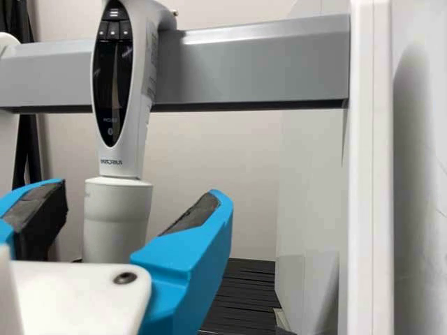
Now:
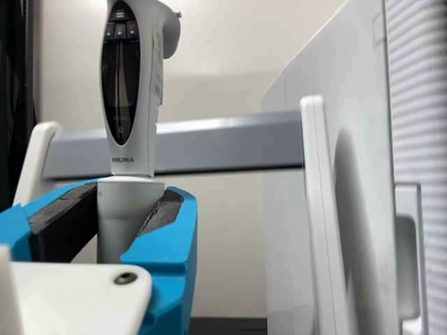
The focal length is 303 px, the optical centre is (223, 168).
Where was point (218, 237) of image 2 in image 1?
[229, 178]
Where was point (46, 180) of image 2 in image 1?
[1, 110]
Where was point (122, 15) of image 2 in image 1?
moved
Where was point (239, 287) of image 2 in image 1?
[248, 229]
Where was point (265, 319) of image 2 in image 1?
[273, 262]
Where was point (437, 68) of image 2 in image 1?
out of view
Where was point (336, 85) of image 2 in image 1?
out of view
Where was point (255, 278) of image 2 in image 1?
[266, 220]
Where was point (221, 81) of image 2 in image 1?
out of view
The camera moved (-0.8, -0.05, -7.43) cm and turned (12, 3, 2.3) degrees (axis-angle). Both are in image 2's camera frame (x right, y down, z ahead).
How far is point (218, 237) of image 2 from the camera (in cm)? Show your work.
Match in image 1: (229, 178)
Lens distortion: small
With the camera's turn undone = (229, 178) rotated by (-12, -3, -2.3) degrees = (215, 243)
Parallax in y = 243 − 237 = 6 px, too small to triangulate
Estimated depth ≈ 91.3 cm
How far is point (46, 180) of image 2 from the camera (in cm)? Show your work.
Match in image 1: (1, 110)
Lens distortion: small
With the camera's turn undone = (1, 110) rotated by (-12, -3, -2.3) degrees = (-22, 183)
Parallax in x = -22 − 46 = -68 px
Pixels from centre = -22 − 223 = -245 px
Depth = (focal length × move right − pixels from centre × move ahead) / parallax = (303 × (-0.8) − (-245) × (-7.43)) / (-68) = (-242.4 − 1820.35) / (-68) = -2062.75 / (-68) = 30.3 cm
